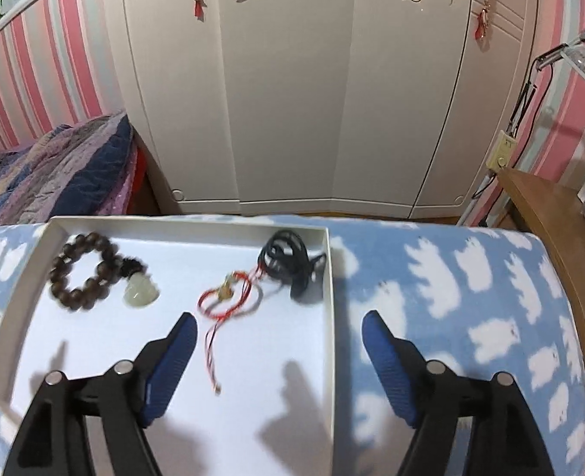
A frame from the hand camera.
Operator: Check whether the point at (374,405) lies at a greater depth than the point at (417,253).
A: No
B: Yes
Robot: A
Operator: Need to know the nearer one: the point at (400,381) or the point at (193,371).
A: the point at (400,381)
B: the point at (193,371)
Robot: A
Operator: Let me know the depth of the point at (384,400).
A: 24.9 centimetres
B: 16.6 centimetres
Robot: B
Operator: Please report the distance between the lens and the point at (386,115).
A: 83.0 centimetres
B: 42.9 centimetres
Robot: A
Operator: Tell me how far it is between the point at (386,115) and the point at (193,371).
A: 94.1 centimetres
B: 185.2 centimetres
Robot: A
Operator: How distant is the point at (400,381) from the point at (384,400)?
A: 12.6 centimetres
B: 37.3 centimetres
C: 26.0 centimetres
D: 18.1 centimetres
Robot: A
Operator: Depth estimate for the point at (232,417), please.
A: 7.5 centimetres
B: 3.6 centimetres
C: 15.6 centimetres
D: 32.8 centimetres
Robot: C
